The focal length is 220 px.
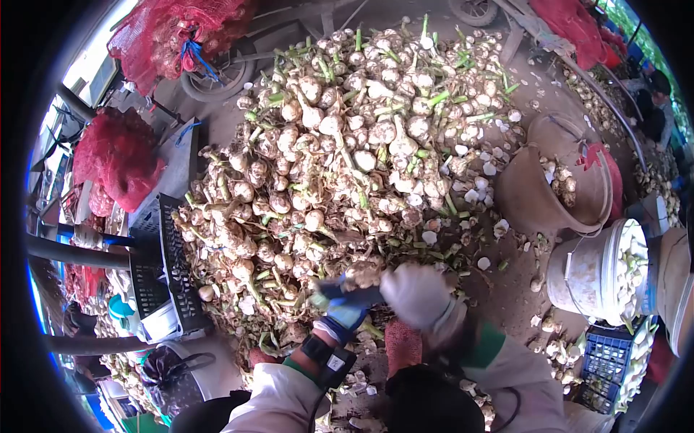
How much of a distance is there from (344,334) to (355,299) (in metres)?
0.07

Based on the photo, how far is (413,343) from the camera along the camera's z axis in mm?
495

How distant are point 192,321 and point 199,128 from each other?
794 millimetres

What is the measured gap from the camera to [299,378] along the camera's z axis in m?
0.26

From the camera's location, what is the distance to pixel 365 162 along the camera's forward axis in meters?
0.48

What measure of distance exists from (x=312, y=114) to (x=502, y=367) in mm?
566

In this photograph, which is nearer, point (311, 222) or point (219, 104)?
point (311, 222)

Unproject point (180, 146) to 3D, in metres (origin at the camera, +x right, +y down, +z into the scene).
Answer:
(-0.755, -0.311, 0.620)

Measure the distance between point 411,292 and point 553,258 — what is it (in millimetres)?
549

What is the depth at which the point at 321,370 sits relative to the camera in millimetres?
284

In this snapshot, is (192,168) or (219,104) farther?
(219,104)

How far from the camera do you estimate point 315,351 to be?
298 millimetres

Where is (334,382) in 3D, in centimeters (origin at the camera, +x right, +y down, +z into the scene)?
(-4.9, 23.7, 26.7)

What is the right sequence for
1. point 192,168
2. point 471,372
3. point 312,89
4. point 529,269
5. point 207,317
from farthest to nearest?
1. point 192,168
2. point 529,269
3. point 207,317
4. point 312,89
5. point 471,372

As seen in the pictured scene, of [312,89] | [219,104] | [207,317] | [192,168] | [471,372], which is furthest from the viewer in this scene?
[219,104]

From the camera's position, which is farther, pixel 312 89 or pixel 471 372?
pixel 312 89

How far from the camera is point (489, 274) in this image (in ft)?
1.80

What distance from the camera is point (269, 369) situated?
266 mm

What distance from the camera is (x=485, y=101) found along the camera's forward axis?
60.7 cm

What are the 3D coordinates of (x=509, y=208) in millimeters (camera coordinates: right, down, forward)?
(392, -41, 524)

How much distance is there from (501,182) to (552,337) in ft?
1.88

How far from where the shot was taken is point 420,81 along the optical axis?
49.7 centimetres

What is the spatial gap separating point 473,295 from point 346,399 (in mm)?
479
